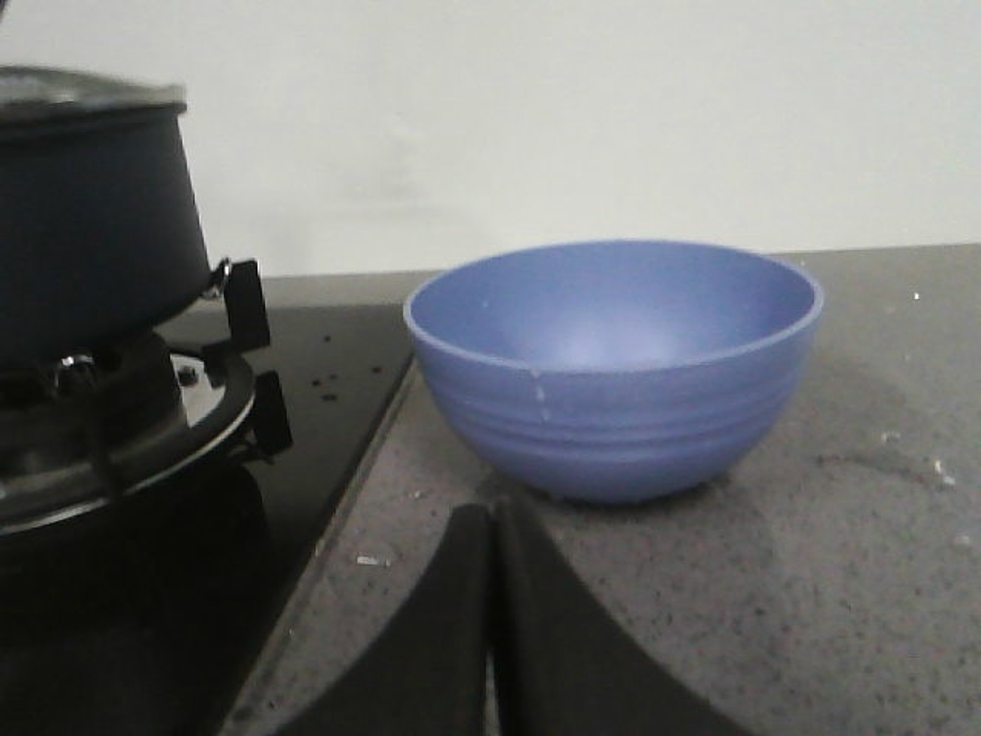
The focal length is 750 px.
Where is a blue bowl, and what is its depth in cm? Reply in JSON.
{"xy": [610, 371], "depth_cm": 21.6}
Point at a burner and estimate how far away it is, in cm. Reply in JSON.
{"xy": [72, 437], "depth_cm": 30.3}
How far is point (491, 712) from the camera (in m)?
0.09
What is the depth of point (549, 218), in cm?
57.1
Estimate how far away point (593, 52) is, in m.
0.53
